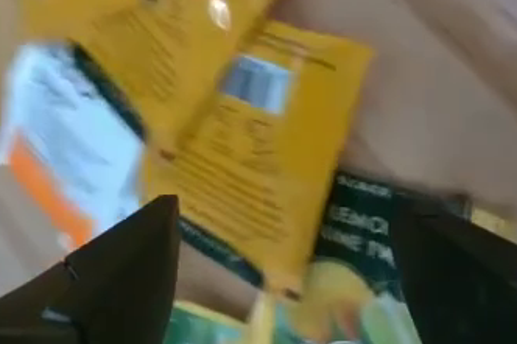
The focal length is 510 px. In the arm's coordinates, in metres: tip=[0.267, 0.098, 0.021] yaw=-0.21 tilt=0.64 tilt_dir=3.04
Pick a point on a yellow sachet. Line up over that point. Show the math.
Yellow sachet: at (248, 172)
Going straight down, the gripper lands at: (358, 173)
Offset right in the picture: about -0.030 m
Offset up in the picture: about -0.006 m
Picture right, in the arm's axes = (cos(yaw), sin(yaw)) = (cos(-0.21), sin(-0.21)) = (0.978, -0.208)
Picture up, in the arm's axes = (-sin(yaw), cos(yaw)) = (0.208, 0.978)
Move = offset right * picture right + offset up * picture up = -0.030 * (0.978, -0.208) + (-0.006) * (0.208, 0.978) = (-0.031, 0.000) m
New position = tip + move = (0.267, 0.098) + (-0.031, 0.000) = (0.236, 0.098) m
Length of the move = sqrt((-0.031)^2 + 0.000^2) = 0.031 m
Lined up before the move (within 0.02 m)? 0.031 >= 0.02, so no
